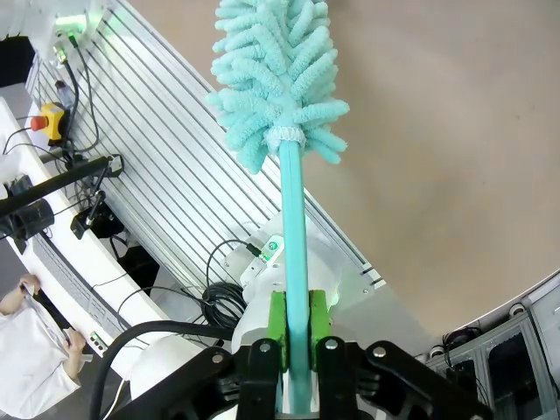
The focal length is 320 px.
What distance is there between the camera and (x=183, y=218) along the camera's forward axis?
2.217ft

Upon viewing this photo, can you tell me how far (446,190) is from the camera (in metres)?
0.34

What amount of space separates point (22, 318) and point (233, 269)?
3.408 feet

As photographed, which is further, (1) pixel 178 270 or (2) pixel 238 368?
(1) pixel 178 270

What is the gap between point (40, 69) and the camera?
0.63m

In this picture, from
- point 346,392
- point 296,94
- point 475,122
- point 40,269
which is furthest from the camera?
point 40,269

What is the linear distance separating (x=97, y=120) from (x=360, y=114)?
0.61 m

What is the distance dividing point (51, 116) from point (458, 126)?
2.790ft

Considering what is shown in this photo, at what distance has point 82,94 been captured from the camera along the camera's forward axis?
2.019 feet

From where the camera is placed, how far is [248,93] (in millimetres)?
130

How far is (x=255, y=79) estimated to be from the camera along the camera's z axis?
5.16 inches

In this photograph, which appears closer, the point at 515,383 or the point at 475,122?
the point at 475,122

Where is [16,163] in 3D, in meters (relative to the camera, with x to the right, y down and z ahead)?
(-0.746, -0.156, 0.663)

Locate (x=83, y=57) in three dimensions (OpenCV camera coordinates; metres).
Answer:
(-0.452, -0.372, 0.563)

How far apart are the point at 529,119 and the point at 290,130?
0.32m

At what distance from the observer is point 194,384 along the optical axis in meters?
0.09

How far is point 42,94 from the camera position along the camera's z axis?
2.177ft

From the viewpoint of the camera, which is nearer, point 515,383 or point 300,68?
point 300,68

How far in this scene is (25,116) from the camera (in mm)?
686

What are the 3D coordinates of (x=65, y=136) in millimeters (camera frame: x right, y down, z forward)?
(-560, -213, 674)

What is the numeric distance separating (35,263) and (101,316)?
0.39 meters

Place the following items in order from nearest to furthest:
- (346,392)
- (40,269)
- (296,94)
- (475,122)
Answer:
(346,392) < (296,94) < (475,122) < (40,269)

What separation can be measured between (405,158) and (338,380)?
0.31m
